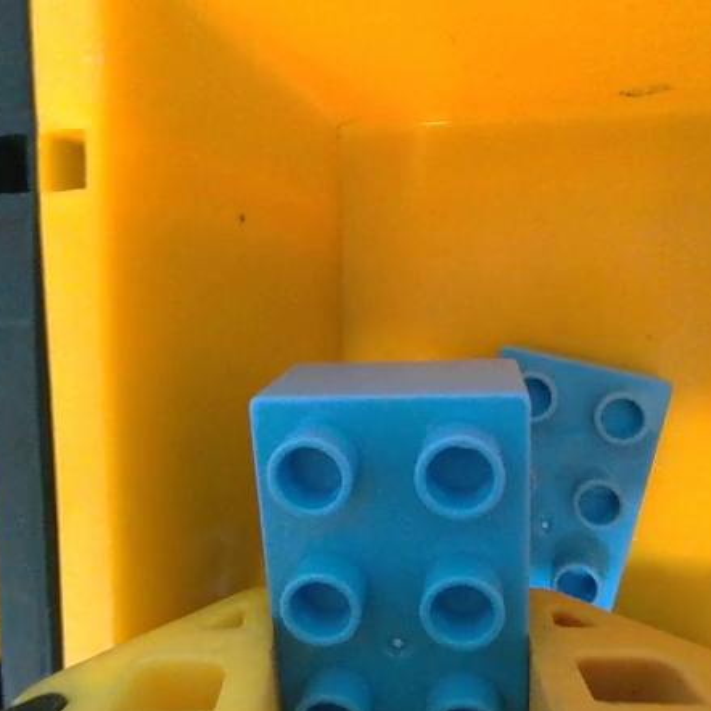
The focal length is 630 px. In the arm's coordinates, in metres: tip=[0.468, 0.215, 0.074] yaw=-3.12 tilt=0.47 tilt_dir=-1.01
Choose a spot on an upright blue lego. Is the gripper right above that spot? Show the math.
Upright blue lego: at (393, 563)
Going straight down, the gripper lands at: (403, 626)
Offset right in the image ≈ 0.004 m
Offset up in the image ≈ 0.017 m
Image right, in the arm's axes = (cos(yaw), sin(yaw)) = (cos(-3.12), sin(-3.12)) = (-1.000, -0.022)
Image up, in the arm's axes = (-sin(yaw), cos(yaw)) = (0.022, -1.000)
Move = offset right × image right + offset up × image up = 0.004 × (-1.000, -0.022) + 0.017 × (0.022, -1.000) = (-0.004, -0.017) m
Target = tip + move = (0.468, 0.215) + (-0.004, -0.017) = (0.464, 0.198) m
Length of the move = √((-0.004)² + (-0.017)²) = 0.017 m
Lined up (within 0.02 m)? 0.017 < 0.02, so yes
